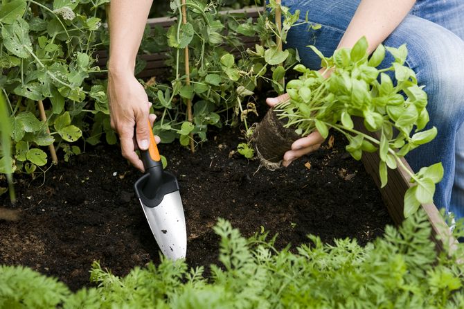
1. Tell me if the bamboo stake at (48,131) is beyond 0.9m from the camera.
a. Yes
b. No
a.
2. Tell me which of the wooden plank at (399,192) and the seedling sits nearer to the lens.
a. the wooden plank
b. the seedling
b.
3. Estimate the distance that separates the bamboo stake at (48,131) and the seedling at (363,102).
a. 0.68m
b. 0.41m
a.
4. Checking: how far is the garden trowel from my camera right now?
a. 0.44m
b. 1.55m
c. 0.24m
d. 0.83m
b.
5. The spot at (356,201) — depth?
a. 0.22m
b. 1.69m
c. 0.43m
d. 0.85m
b.
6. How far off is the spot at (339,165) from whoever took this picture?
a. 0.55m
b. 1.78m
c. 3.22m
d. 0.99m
b.
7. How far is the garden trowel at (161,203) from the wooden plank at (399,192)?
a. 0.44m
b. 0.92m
a.
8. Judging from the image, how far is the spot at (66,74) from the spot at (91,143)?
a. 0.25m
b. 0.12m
a.
